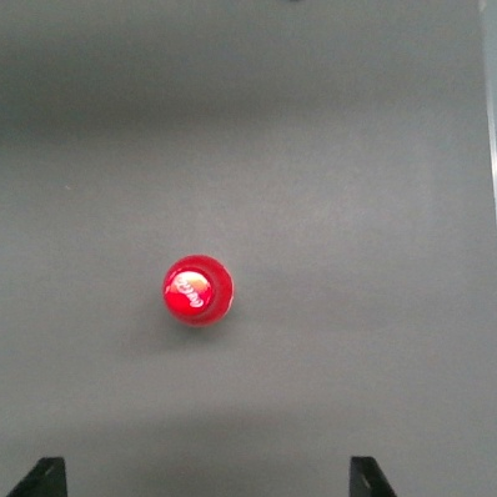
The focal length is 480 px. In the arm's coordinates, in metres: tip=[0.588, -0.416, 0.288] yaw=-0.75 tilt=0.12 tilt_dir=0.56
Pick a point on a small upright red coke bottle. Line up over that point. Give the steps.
Small upright red coke bottle: pixel (199, 291)
Going straight down, the gripper lands at: (214, 354)
Offset right in the picture ≈ -0.006 m
Offset up in the picture ≈ 0.057 m
Picture right, in the arm's axes = (cos(yaw), sin(yaw)) = (cos(-0.75), sin(-0.75)) = (0.732, -0.682)
Picture up, in the arm's axes = (-sin(yaw), cos(yaw)) = (0.682, 0.732)
Move = offset right · picture right + offset up · picture up = -0.006 · (0.732, -0.682) + 0.057 · (0.682, 0.732) = (0.034, 0.046) m
Goal = tip + move = (0.588, -0.416) + (0.034, 0.046) = (0.622, -0.370) m
Distance to move = √(0.034² + 0.046²) = 0.057 m
Lined up before moving (within 0.02 m)? 0.057 ≥ 0.02, so no
